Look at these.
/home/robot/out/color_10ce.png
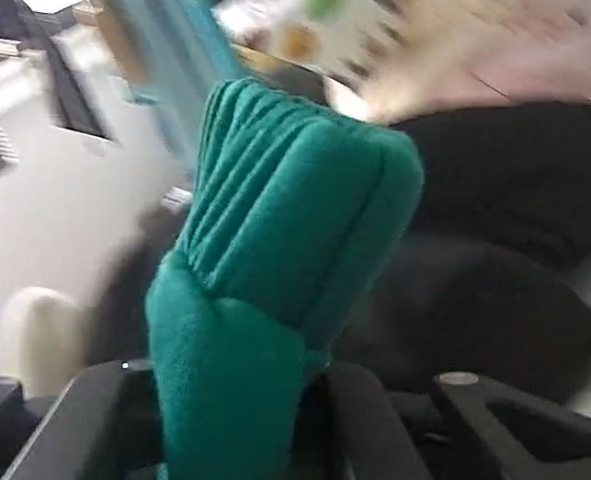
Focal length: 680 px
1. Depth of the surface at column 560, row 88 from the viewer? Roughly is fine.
Maybe 1.2 metres.
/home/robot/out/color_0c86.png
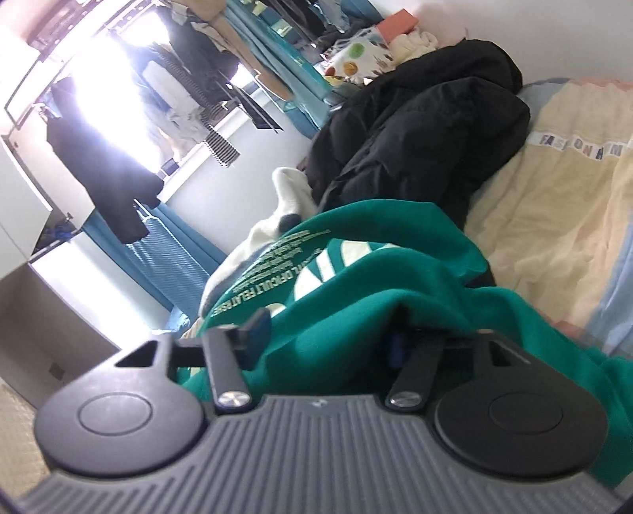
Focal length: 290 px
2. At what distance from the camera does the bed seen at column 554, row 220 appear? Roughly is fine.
Somewhere near 0.2 metres.
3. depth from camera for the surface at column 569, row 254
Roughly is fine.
It's roughly 0.2 metres from the lens.
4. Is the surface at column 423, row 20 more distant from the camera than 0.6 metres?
Yes
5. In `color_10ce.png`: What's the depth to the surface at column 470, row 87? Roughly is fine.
Approximately 1.3 metres.
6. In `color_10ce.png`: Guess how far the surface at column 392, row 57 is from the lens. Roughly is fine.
Roughly 1.4 metres.
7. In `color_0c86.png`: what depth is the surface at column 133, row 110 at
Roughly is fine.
It's 1.2 metres away.
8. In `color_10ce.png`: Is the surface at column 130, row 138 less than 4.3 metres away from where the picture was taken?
Yes
